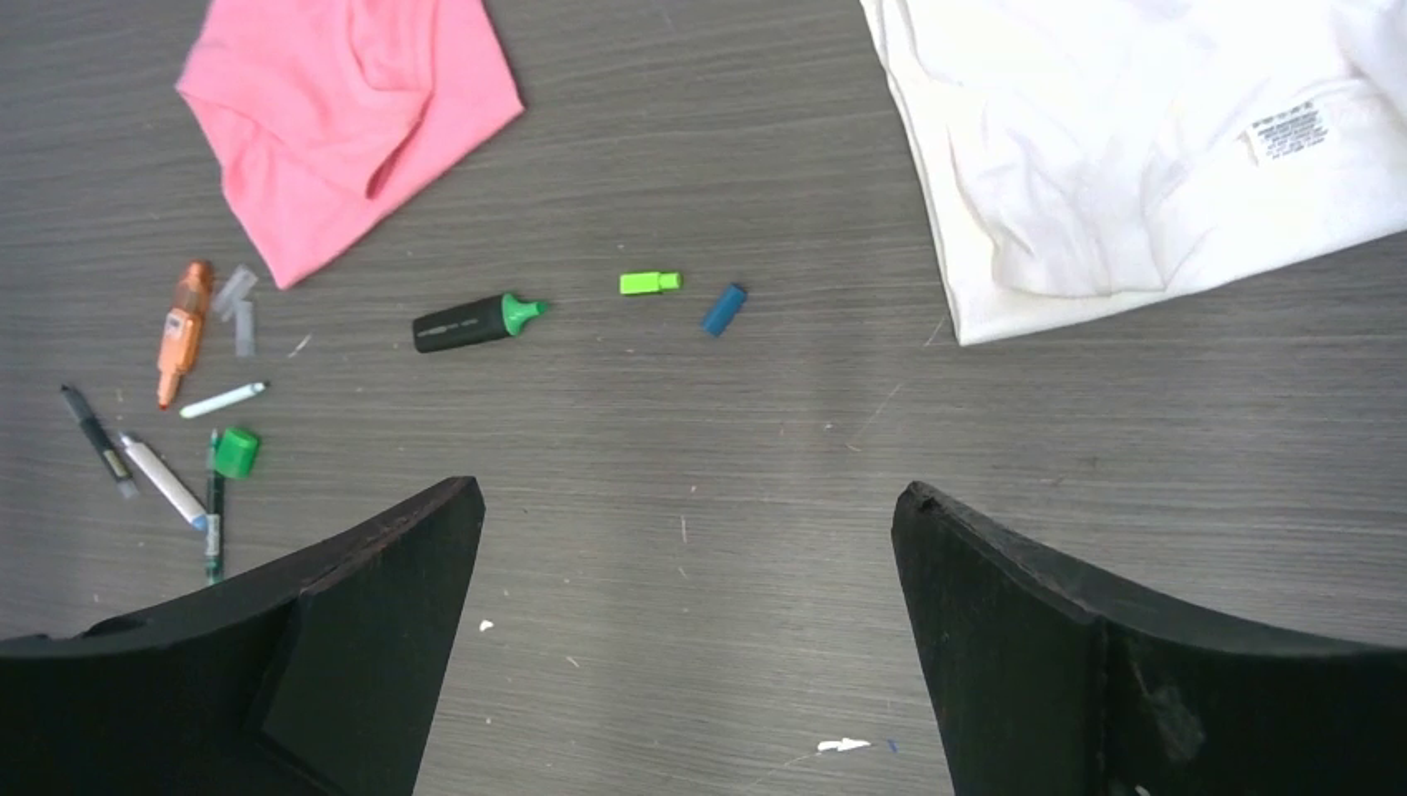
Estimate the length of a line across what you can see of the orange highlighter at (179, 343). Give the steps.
Physical span ≈ 11.7 cm
Edges: (164, 409), (199, 260)
Span in the image = √((199 - 164)² + (409 - 260)²) = 153 px
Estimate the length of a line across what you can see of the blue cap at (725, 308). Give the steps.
Physical span ≈ 3.0 cm
Edges: (709, 331), (740, 288)
Span in the image = √((740 - 709)² + (331 - 288)²) = 53 px
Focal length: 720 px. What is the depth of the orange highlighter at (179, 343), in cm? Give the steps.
Distance from the camera = focal length × physical span / span in the image = 720 × 11.7 / 153 = 55.1 cm
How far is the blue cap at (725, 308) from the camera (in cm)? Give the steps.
Distance from the camera = focal length × physical span / span in the image = 720 × 3.0 / 53 = 40.8 cm
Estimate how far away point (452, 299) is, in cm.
47.5
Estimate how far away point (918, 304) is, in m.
0.388
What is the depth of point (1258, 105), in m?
0.320
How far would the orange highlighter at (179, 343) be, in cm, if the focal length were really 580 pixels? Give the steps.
Distance from the camera = focal length × physical span / span in the image = 580 × 11.7 / 153 = 44.4 cm
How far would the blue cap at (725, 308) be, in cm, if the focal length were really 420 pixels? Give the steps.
Distance from the camera = focal length × physical span / span in the image = 420 × 3.0 / 53 = 23.8 cm
